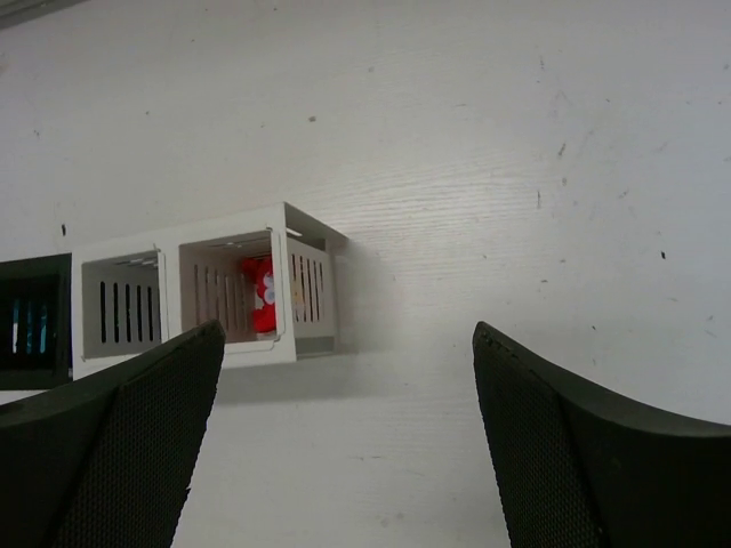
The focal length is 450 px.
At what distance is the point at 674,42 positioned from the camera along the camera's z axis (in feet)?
1.165

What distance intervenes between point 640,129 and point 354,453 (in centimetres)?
36.4

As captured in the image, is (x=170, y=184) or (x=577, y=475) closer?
(x=577, y=475)

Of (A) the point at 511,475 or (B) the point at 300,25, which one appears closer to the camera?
(A) the point at 511,475

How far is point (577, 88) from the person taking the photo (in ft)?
1.225

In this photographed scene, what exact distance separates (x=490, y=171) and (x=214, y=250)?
240 mm

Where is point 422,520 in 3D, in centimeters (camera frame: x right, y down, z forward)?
(4.8, 20.4, 37.9)

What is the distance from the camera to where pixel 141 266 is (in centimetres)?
38.8

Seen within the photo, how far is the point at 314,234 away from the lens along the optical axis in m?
0.369

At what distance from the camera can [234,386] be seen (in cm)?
44.2

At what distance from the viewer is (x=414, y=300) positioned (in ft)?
1.304

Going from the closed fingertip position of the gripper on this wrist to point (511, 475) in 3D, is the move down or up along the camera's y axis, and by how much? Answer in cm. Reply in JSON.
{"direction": "down", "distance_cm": 3.2}

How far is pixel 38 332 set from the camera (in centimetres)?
38.9

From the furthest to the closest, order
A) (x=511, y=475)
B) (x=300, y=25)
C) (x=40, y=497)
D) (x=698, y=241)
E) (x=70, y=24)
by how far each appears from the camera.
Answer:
(x=70, y=24) → (x=300, y=25) → (x=698, y=241) → (x=511, y=475) → (x=40, y=497)

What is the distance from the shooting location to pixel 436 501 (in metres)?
0.377

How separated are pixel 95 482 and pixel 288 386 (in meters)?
0.353

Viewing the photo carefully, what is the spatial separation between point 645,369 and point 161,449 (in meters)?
0.355

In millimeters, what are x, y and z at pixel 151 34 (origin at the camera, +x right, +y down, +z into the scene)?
(-250, -287, 516)

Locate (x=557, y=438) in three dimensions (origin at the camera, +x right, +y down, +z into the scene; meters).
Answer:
(0.036, 0.030, 0.083)

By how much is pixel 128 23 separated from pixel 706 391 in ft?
2.270

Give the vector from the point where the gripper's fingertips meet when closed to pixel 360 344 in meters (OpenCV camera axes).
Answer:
(0.001, 0.041, 0.259)

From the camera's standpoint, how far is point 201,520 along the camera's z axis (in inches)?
17.31

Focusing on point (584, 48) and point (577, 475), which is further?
point (584, 48)

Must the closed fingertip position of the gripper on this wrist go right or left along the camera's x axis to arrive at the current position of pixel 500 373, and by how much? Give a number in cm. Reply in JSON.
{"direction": "right", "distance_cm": 4.2}

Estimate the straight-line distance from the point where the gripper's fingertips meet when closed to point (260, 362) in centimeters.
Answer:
16.0

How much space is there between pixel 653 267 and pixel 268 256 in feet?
1.022

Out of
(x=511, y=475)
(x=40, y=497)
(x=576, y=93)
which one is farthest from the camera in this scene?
(x=576, y=93)
